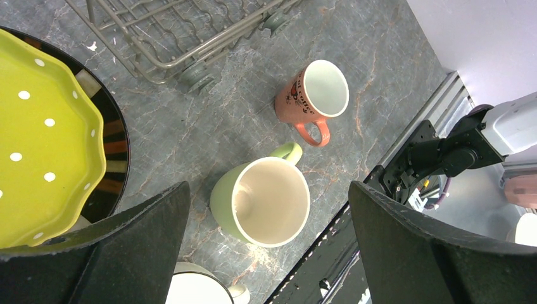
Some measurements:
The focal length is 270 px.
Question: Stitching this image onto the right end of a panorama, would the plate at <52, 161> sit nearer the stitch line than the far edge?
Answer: yes

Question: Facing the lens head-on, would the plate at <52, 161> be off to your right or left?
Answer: right

